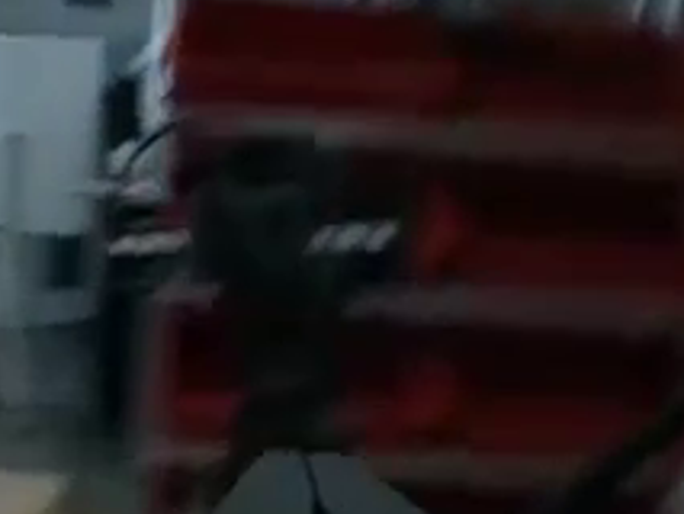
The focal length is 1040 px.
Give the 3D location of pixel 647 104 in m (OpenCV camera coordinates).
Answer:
(0.608, -0.304, 2.210)

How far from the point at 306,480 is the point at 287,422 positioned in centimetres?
65.7

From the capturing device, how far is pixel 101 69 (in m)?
4.921

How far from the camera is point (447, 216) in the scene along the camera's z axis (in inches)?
90.50

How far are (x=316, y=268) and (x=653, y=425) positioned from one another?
0.302 meters

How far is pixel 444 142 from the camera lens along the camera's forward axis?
2.222m

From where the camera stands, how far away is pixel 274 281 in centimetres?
62.3

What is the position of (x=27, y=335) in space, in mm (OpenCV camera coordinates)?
(-1603, 399, 5137)

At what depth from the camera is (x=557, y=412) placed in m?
2.165

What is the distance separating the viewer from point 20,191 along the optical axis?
15.905 feet

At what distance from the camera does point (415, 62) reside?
2224mm

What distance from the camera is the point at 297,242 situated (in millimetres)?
613

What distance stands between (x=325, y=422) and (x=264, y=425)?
45 millimetres

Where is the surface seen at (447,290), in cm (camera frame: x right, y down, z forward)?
(21.4, 7.3, 221.0)

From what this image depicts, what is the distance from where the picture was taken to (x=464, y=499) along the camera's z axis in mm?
2083
